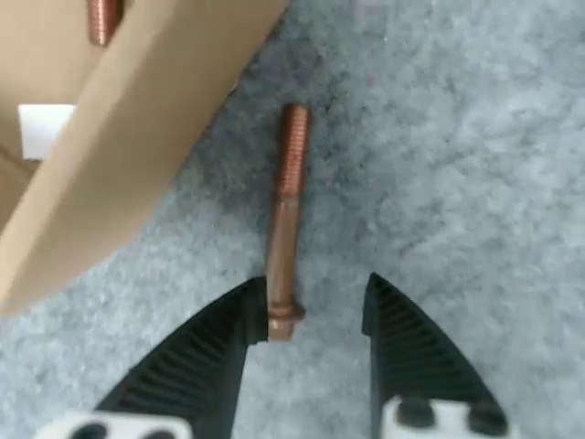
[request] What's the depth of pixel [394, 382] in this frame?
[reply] About 8.5 centimetres from the camera.
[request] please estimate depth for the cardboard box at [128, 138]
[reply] 8.9 centimetres from the camera.
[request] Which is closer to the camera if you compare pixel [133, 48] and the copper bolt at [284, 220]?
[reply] The closer one is pixel [133, 48].
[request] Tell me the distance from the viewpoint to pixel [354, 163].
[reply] 13.7 centimetres, roughly.
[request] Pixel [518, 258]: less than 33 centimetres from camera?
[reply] yes
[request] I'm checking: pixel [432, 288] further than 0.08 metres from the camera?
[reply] yes
